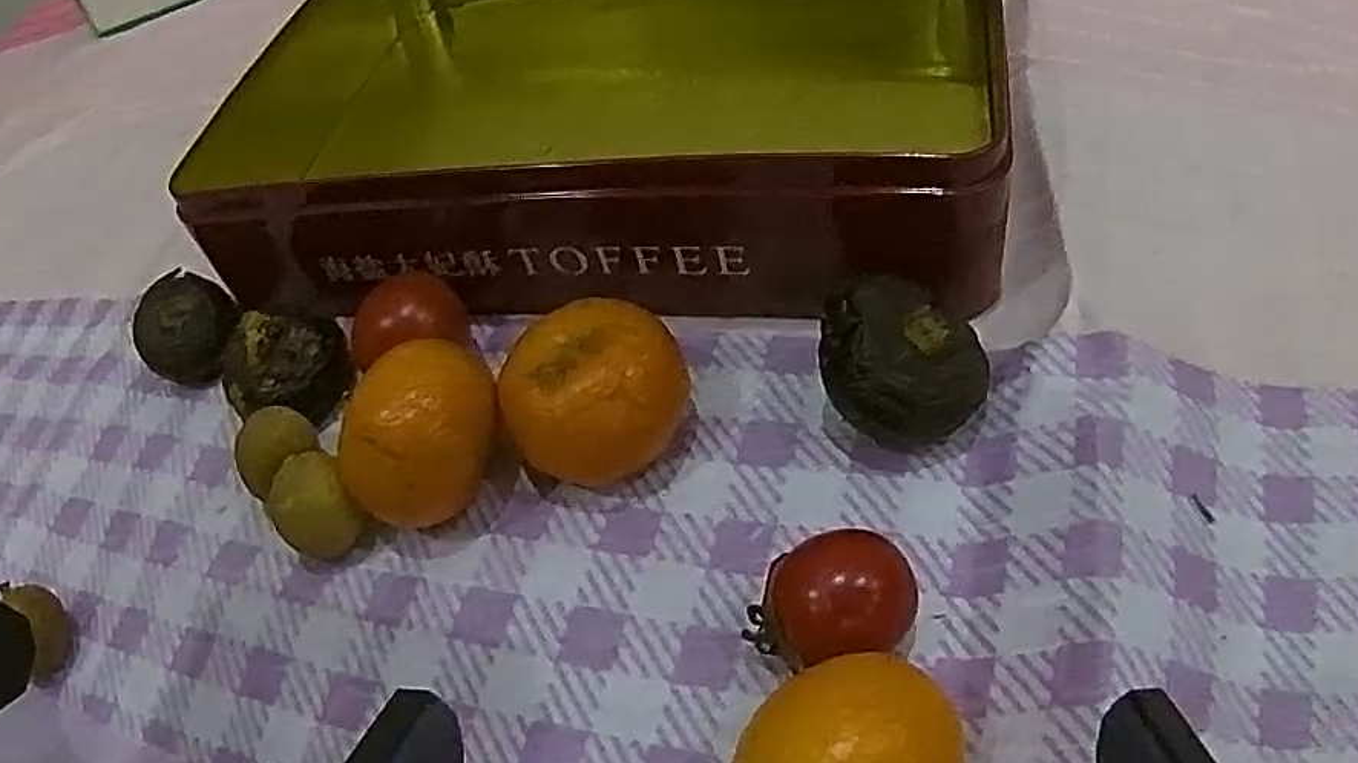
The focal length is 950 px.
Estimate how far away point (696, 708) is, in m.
0.186
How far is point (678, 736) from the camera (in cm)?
18.3
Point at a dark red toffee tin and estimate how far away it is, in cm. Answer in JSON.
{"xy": [721, 94], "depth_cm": 29.7}
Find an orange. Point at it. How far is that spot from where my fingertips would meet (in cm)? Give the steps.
Where the fingertips would meet: at (785, 708), depth ≈ 12.9 cm
Orange: at (593, 391), depth ≈ 19.5 cm
Forward = object depth − fingertip depth = 19.5 − 12.9 = 6.6 cm
Right of the fingertips ≈ -3.9 cm
Down from the fingertips ≈ -4.8 cm
Straight-line distance = √(forward² + right² + down²) = √(6.6² + (-3.9)² + (-4.8)²) = 9.0 cm
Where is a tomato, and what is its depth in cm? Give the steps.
Location: (831, 598)
Edge pixels: (749, 612), (916, 579)
Span in the image = √((916 − 749)² + (612 − 579)²) = 170 px
Actual span ≈ 3.2 cm
Distance = focal length × actual span ÷ span in the image = 950 × 3.2 ÷ 170 = 17.9 cm
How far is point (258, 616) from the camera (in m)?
0.205
